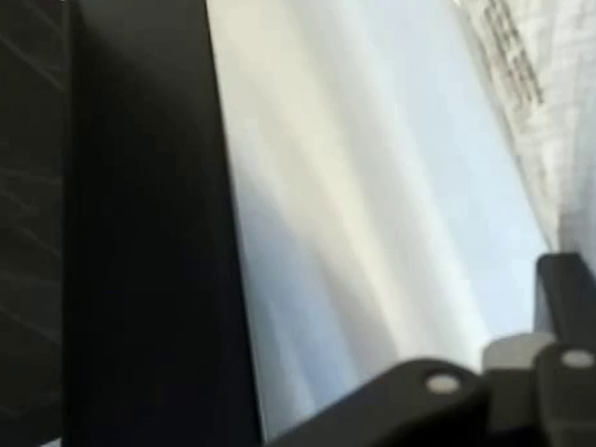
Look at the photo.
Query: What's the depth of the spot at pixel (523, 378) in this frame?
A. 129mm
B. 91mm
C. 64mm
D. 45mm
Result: A
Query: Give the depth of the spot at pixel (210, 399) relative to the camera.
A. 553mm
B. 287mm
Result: B
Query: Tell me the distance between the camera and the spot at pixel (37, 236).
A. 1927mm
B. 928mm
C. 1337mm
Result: A
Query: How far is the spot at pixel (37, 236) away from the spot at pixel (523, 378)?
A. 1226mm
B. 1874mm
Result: B
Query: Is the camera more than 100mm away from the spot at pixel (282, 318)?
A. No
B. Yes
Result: B
